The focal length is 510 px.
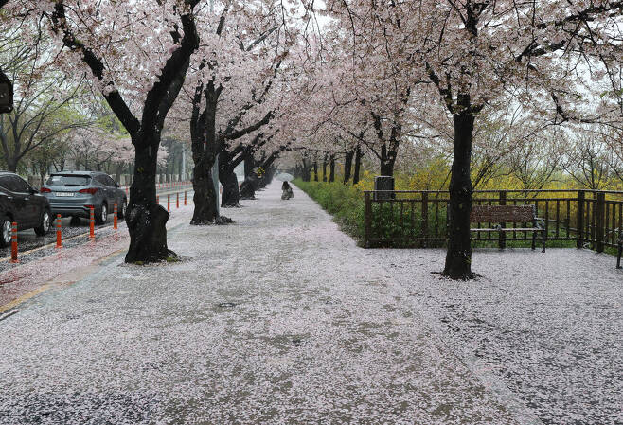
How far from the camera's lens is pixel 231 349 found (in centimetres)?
502

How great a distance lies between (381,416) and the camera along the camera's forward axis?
3.61 metres

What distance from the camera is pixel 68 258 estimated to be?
1062cm

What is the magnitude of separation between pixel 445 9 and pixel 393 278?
5.32m

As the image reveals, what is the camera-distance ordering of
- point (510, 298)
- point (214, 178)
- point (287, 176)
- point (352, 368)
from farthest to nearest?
point (287, 176) → point (214, 178) → point (510, 298) → point (352, 368)

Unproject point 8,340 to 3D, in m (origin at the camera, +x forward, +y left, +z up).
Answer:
(5.31, 3.14, -1.32)

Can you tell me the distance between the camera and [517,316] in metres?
6.28

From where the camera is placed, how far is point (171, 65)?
9.53 metres

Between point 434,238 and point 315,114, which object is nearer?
point 434,238

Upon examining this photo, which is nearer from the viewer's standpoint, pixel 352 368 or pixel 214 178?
pixel 352 368

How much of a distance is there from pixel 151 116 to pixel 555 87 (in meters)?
7.61

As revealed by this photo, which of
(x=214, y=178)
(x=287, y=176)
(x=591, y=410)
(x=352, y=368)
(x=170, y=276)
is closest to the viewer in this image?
(x=591, y=410)

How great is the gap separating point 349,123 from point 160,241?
13498 mm

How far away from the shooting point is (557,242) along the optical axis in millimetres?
13094

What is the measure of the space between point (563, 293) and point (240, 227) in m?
11.5

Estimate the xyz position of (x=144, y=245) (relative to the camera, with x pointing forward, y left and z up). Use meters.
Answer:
(10.15, 3.30, -0.65)

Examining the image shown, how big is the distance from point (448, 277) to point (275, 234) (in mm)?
7447

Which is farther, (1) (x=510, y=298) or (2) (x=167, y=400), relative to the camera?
(1) (x=510, y=298)

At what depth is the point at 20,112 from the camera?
29.0 meters

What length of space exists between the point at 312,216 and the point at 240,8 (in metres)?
14.6

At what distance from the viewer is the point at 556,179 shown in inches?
840

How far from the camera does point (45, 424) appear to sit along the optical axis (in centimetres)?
351

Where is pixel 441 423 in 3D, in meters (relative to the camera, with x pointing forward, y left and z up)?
(3.52, -0.89, -1.45)
